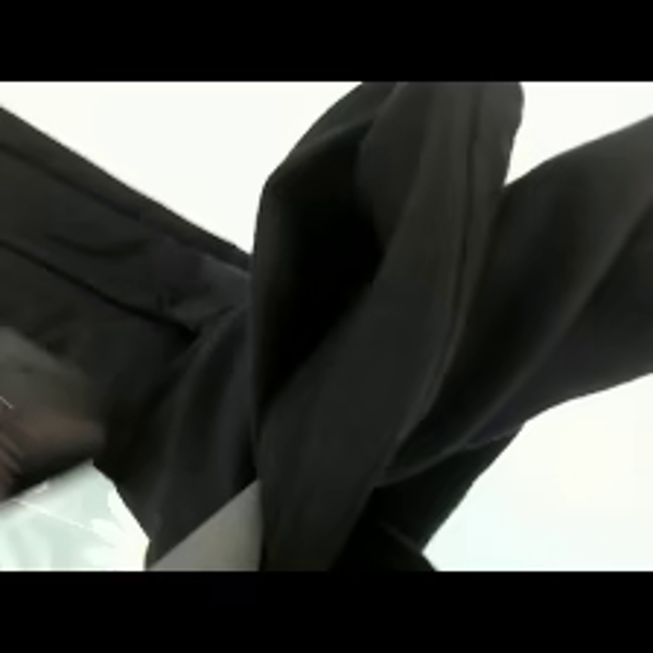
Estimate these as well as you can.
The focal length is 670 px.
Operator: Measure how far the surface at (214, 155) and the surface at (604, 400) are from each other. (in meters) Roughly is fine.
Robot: About 0.29 meters apart.
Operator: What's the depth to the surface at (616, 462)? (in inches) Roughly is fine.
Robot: The camera is 16 inches from the surface at (616, 462).
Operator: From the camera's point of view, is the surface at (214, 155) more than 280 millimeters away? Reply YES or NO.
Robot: YES
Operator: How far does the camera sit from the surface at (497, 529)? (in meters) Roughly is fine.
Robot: Somewhere near 0.42 meters.
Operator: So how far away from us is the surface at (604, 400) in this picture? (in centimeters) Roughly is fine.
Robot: Around 41 centimeters.
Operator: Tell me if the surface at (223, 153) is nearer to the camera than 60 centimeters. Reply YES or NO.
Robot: YES
